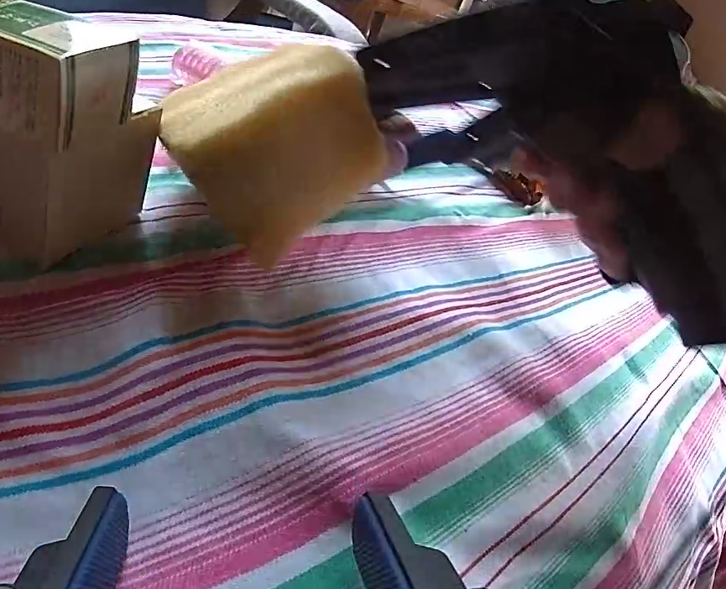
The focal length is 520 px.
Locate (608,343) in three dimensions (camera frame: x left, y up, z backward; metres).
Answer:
(-0.143, -0.023, -0.274)

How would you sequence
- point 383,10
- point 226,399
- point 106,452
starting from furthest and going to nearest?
point 383,10
point 226,399
point 106,452

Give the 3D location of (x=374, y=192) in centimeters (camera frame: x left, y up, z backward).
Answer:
(-0.8, 5.5, -27.8)

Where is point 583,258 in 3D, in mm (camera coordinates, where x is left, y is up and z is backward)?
(-162, 30, -353)

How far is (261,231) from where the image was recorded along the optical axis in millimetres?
161

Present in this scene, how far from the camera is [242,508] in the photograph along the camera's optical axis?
0.12m

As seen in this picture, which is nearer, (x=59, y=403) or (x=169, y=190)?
(x=59, y=403)

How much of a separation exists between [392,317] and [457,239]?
0.312 feet

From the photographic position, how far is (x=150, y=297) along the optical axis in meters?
0.16

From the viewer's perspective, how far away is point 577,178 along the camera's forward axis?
0.18m

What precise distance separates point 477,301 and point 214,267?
123mm

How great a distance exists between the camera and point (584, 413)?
0.21 meters

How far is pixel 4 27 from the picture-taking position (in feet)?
0.36

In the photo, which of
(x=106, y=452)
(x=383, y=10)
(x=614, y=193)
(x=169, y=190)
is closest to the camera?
(x=106, y=452)

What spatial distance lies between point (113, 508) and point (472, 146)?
0.618 feet

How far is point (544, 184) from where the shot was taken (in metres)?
0.20

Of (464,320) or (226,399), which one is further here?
(464,320)

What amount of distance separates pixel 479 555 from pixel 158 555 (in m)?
0.09

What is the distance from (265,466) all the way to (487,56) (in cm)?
15.3

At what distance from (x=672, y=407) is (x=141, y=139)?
30.1 cm

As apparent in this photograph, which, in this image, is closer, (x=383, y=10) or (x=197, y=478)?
(x=197, y=478)

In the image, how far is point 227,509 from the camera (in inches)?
4.59

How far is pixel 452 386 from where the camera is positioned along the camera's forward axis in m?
0.19
